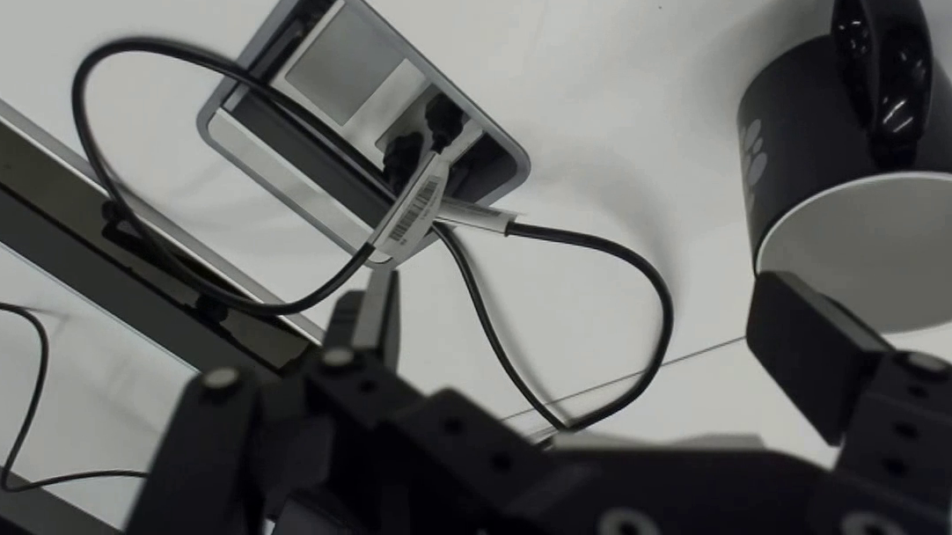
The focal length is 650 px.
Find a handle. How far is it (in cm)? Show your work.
Position in the image: (880, 32)
Edges: (839, 68), (931, 48)
Size in the image = sqrt((931 - 839)**2 + (68 - 48)**2) = 94 px
Physical size ~ 3.3 cm
Depth = focal length * physical size / size in the image = 650 * 3.3 / 94 = 22.8 cm
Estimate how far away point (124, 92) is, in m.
0.409
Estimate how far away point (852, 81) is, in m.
0.233
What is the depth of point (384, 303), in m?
0.138
